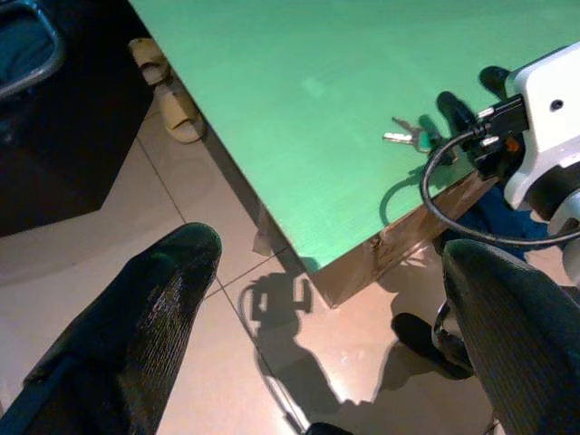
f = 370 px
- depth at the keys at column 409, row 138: 34.4 cm
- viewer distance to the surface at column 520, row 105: 21.0 cm
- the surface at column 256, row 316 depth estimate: 80.3 cm
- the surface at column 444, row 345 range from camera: 67.7 cm
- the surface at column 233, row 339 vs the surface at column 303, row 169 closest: the surface at column 303, row 169
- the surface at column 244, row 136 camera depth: 34.7 cm
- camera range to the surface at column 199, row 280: 9.0 cm
